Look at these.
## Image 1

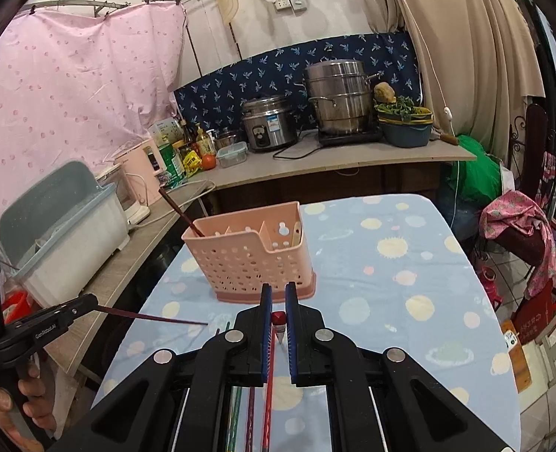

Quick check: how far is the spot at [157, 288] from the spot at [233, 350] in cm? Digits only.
51.4
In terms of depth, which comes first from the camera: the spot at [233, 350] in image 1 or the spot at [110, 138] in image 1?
spot at [233, 350] in image 1
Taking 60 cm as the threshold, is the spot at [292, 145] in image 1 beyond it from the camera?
yes
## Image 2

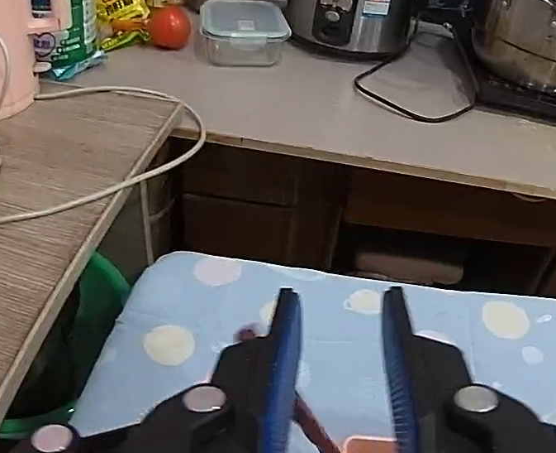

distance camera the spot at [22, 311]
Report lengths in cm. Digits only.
37.2
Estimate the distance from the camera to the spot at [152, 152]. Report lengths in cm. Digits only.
56.7
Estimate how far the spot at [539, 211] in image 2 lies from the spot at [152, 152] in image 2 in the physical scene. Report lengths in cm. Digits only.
63.1
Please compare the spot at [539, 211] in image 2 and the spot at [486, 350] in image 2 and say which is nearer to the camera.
spot at [486, 350] in image 2
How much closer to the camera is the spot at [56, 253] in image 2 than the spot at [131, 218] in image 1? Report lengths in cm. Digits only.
26.3
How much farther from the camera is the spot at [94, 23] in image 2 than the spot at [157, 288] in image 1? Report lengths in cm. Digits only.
24.2
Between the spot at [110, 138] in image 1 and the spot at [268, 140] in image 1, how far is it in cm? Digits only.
73.9
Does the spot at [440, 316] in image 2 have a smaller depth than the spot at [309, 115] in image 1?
yes
